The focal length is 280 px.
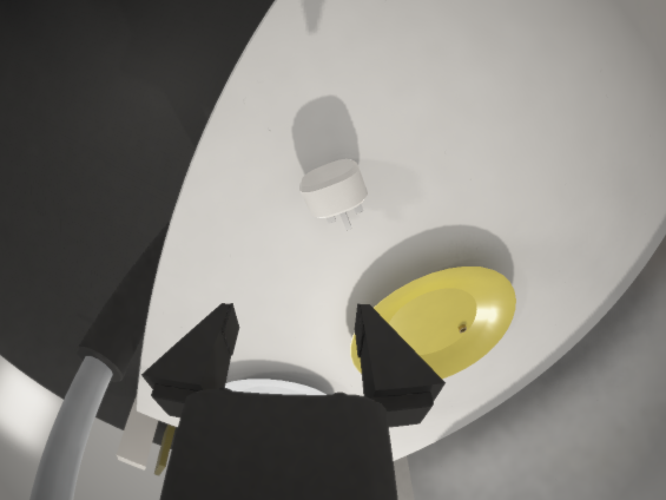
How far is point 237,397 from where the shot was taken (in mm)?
67

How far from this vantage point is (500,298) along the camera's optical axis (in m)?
0.274

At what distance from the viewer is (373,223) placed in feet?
0.765

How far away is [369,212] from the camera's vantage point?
0.228m

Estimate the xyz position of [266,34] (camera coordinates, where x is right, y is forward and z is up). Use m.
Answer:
(-0.042, 0.148, 0.144)

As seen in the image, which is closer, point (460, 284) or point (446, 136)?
point (446, 136)

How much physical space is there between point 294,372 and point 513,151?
34.7cm

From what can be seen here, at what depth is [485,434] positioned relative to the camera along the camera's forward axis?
22.54 inches

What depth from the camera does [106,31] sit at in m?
0.620

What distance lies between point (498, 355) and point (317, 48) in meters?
0.450

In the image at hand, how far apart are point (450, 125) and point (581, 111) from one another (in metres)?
0.158

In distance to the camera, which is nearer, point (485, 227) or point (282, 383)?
point (485, 227)

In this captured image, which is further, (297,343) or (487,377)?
(487,377)

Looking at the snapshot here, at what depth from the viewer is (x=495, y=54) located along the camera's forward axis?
0.158 meters

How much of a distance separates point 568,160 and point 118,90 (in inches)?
52.43

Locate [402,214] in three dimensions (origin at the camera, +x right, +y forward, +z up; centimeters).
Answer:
(5.8, 23.0, 3.0)

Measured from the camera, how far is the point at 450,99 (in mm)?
180
